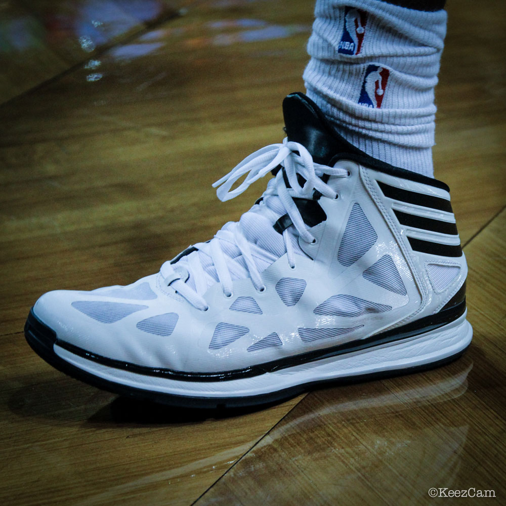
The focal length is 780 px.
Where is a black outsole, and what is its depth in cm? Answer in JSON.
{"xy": [48, 340], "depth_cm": 54.0}
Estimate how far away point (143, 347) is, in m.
0.544
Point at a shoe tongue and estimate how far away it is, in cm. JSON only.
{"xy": [312, 129], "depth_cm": 54.8}
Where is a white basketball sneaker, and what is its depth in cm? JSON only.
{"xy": [280, 287], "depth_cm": 55.8}
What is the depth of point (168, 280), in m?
0.565
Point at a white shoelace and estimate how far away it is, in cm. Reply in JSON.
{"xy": [236, 234], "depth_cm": 58.0}
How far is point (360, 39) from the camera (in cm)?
51.7
